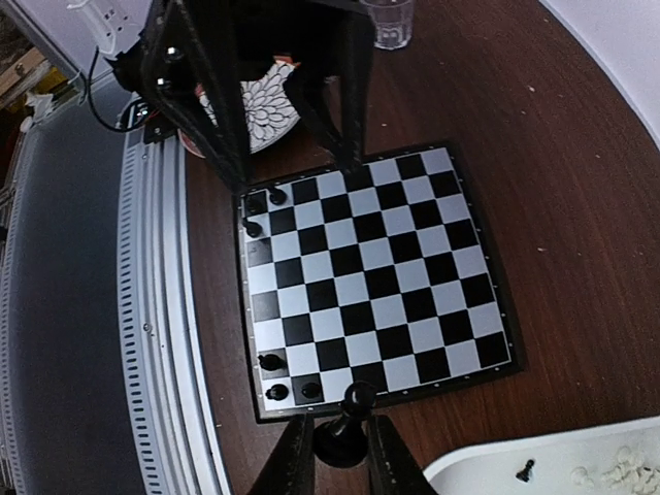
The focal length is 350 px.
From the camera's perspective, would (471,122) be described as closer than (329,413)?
No

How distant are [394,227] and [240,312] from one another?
192 mm

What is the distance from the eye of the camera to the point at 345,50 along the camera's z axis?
15.0 cm

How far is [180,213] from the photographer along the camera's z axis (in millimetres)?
448

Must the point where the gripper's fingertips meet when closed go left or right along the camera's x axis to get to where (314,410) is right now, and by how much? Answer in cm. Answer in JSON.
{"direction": "left", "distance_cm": 2.3}

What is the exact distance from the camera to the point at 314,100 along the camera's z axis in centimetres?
18.4

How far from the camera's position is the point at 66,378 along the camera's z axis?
15.47 inches

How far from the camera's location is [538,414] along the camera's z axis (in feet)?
0.972

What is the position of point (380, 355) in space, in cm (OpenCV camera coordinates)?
(4.4, 10.9, 33.3)

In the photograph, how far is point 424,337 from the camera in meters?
0.331

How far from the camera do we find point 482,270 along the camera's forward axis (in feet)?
1.122

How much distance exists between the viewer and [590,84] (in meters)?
0.414

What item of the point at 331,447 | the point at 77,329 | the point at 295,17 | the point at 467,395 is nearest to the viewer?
the point at 331,447

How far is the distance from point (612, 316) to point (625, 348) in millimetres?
43

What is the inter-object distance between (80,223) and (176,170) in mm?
207

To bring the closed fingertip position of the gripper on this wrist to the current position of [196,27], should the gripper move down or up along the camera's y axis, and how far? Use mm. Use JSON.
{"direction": "up", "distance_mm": 133}

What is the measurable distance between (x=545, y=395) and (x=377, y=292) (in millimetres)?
217

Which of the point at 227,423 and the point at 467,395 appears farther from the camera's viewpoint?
the point at 227,423

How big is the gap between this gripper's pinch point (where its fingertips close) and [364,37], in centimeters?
16.8

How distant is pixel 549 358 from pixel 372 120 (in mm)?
363

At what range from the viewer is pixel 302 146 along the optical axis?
1.471 ft

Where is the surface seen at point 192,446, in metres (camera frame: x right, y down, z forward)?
(-0.169, 0.237, 0.343)

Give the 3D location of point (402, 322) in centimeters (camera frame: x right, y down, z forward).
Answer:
(6.7, 7.7, 33.9)

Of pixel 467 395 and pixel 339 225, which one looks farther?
pixel 339 225

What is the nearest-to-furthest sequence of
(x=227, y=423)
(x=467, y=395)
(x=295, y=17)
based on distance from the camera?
(x=295, y=17), (x=467, y=395), (x=227, y=423)

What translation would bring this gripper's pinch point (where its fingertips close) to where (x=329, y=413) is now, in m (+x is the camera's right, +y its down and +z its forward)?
(-0.008, 0.113, 0.231)

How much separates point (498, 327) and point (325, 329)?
177mm
